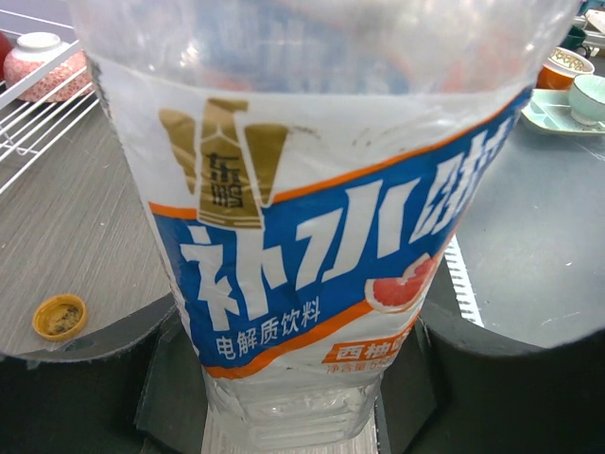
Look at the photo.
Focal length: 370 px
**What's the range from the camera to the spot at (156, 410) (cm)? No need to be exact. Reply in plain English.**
The camera is separated from the spot at (156, 410) by 8 centimeters.

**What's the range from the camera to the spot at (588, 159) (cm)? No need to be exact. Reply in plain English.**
The camera is separated from the spot at (588, 159) by 64 centimeters.

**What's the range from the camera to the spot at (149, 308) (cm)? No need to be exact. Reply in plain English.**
The camera is separated from the spot at (149, 308) by 10 centimeters.

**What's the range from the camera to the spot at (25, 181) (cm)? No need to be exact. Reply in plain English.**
The camera is separated from the spot at (25, 181) by 42 centimeters.

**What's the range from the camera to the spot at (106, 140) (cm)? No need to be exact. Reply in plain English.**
The camera is separated from the spot at (106, 140) by 49 centimeters.

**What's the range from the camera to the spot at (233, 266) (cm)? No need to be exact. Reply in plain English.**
The camera is separated from the spot at (233, 266) by 6 centimeters.

